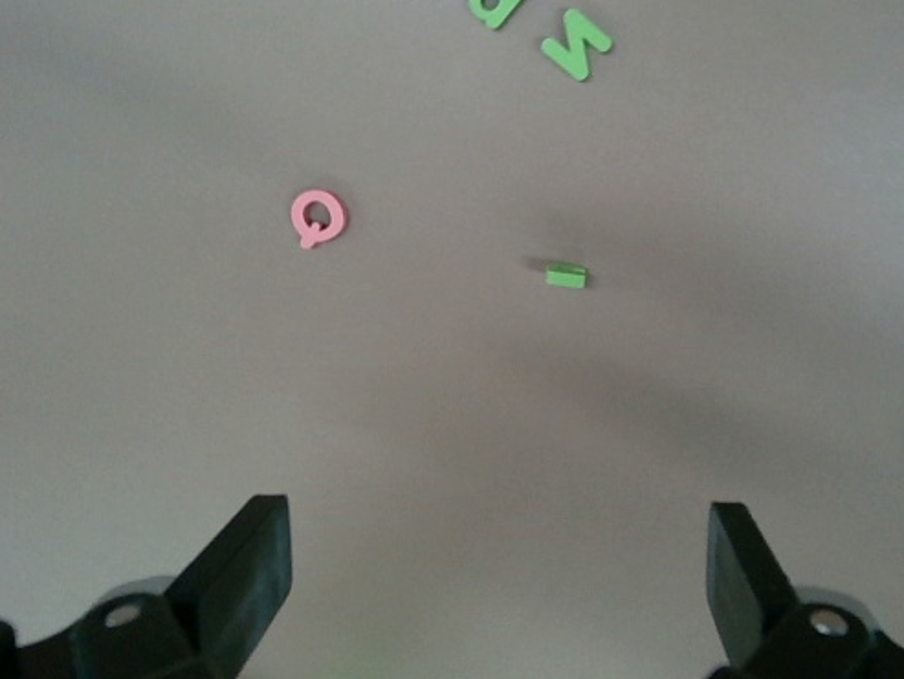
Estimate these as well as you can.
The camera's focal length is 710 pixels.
The green letter at (582, 30) sideways from the fingers: how far? Answer: 3.1 cm to the right.
Would you say the end effector should go up or down, in its camera view, to point directly at the green letter at (582, 30)? Answer: Up.
The green letter at (582, 30) — how far ahead of the fingertips along the approach axis? Answer: Approximately 25.9 cm.
